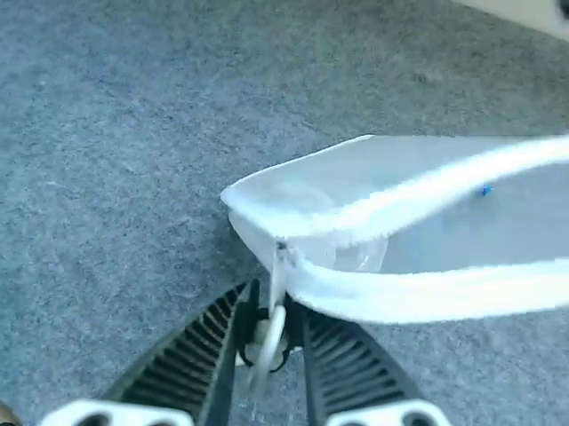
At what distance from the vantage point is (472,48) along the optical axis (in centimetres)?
39.3

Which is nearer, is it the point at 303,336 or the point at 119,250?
the point at 303,336

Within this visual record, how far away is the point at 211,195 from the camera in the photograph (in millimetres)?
296

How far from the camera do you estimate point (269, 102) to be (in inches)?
13.66

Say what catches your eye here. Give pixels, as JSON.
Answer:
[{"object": "slider", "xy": [280, 251]}]

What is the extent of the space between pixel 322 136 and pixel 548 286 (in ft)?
0.815

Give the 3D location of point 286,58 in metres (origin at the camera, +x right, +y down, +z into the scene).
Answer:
(-0.009, -0.146, 0.378)

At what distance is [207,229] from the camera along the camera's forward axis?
28.2cm

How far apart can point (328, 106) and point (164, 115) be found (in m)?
0.139

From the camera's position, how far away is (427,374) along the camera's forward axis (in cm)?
23.7

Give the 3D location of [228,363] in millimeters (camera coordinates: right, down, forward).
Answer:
(-17, 37, 99)

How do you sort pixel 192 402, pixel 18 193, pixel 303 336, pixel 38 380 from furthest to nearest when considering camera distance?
pixel 18 193 → pixel 38 380 → pixel 303 336 → pixel 192 402

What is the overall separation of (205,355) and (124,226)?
8.43 inches

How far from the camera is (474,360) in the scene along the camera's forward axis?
0.241 meters

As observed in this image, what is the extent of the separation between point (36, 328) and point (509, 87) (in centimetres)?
41.6

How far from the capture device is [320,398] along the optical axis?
8.1 centimetres

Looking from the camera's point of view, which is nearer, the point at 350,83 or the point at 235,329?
the point at 235,329

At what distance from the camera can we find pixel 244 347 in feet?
0.368
